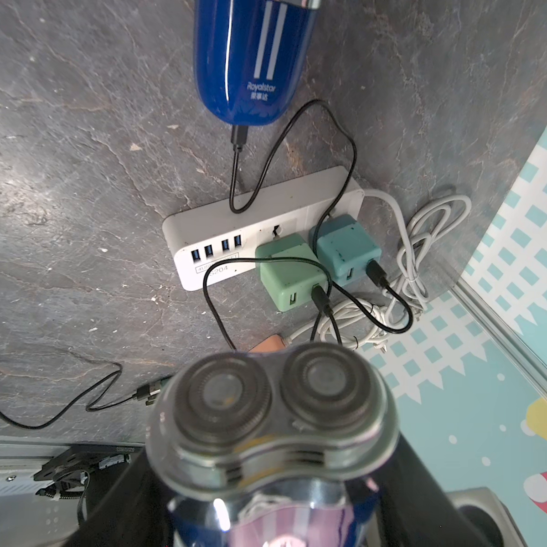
<question>For the teal adapter at pixel (347, 249), is its width over 3 centimetres? Yes or no?</question>
<answer>Yes.</answer>
<question>Seen from the camera, which is farther off, the blue shaver or the green adapter at pixel (289, 280)?</question>
<answer>green adapter</answer>
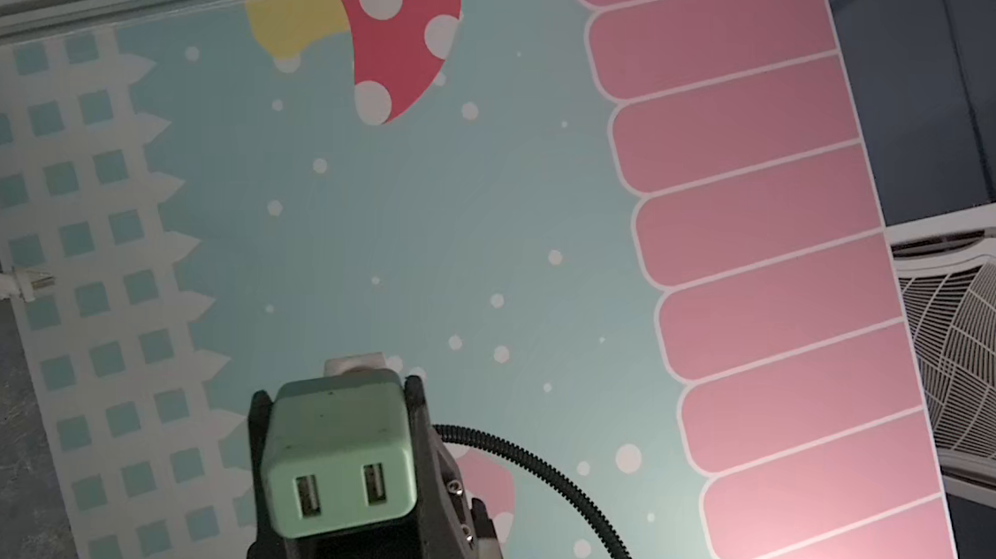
<question>For the mint-green plastic charger cube, is its width over 3 centimetres? Yes or no?</question>
<answer>Yes.</answer>
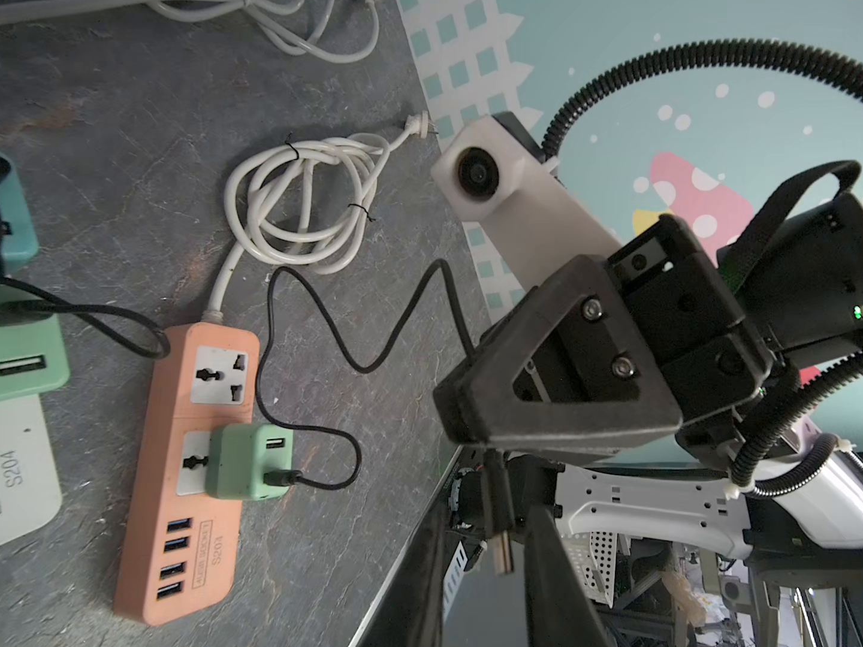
<question>For the green adapter at pixel (252, 450), is its width over 2 centimetres? Yes or no?</question>
<answer>Yes.</answer>
